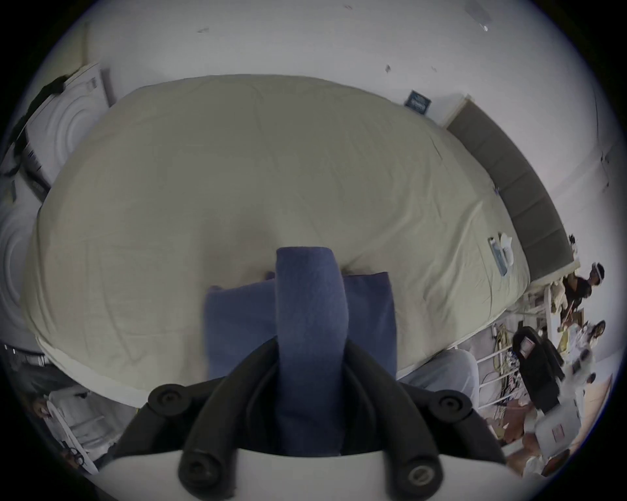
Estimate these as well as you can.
Pixel 251,159 has a depth from the camera of 12.1 in.
Pixel 390,269 is at a depth of 11.4 in.
In camera coordinates, pixel 183,121 has a depth of 12.3 in.
Pixel 177,253 and pixel 183,121 are 14.7 in apart.
In this photo, of pixel 177,253 and pixel 425,301, the one closer to the camera is pixel 177,253.
The camera sees pixel 402,309 at a depth of 10.6 in.
Pixel 372,113 appears at a camera distance of 21.5 in.
